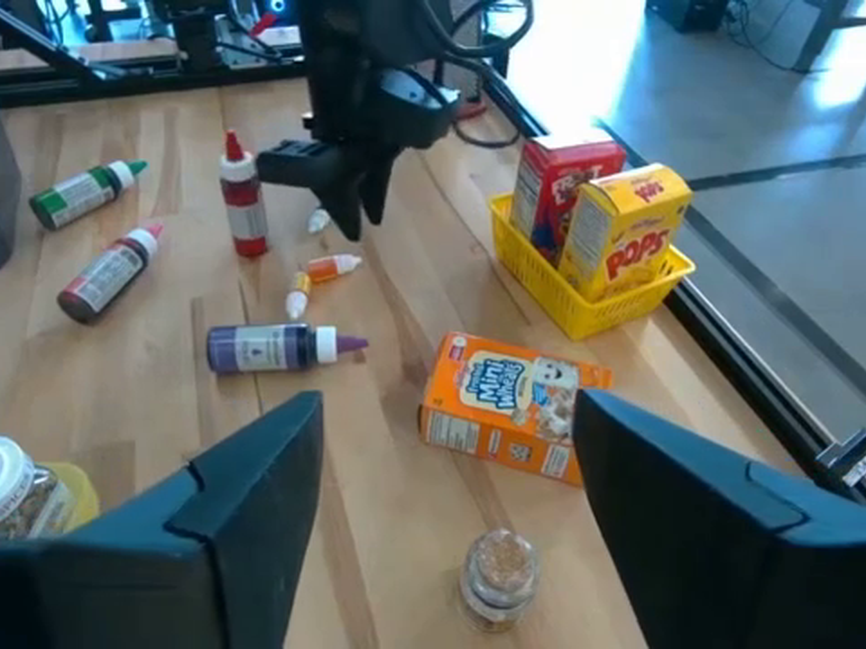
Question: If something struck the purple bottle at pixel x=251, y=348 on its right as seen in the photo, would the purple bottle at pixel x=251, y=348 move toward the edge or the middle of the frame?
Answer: The edge.

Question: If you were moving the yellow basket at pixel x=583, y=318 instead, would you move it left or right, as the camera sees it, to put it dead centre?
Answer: Left.

